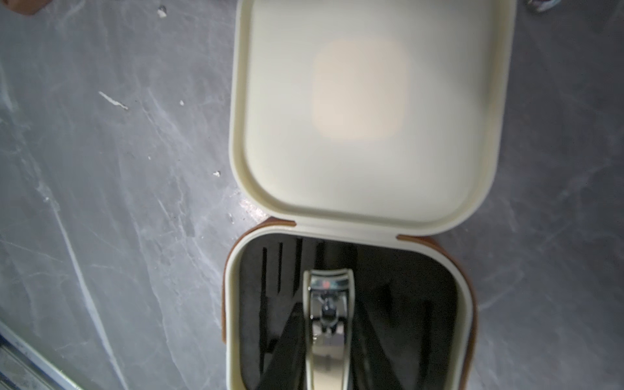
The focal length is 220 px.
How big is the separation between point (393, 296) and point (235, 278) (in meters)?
0.08

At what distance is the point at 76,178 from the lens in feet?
0.42

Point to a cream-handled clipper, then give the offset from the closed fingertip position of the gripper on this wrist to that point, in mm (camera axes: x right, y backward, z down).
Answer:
(327,360), offset (3, 15, 7)

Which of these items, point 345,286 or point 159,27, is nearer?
point 345,286

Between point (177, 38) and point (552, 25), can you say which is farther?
point (177, 38)

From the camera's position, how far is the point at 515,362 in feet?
0.35

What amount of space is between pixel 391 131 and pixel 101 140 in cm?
15.4

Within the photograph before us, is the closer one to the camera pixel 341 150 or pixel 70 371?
pixel 341 150

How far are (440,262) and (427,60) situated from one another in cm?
8.2

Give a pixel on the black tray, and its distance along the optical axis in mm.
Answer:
(405, 297), 105 mm

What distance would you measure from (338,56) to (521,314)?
5.45 inches

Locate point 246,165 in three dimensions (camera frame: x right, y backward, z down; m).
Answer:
(-0.036, -0.111, -0.013)

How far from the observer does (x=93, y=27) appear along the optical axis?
0.367 ft

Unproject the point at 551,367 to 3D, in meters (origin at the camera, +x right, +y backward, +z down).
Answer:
(0.111, -0.103, 0.078)

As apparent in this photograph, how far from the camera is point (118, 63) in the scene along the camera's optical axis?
0.11m

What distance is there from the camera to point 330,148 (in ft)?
0.34

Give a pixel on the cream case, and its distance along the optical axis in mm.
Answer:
(369, 101), 97 mm

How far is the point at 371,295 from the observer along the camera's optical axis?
0.11m

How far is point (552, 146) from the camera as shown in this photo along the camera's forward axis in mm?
90

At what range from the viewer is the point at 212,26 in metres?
0.10
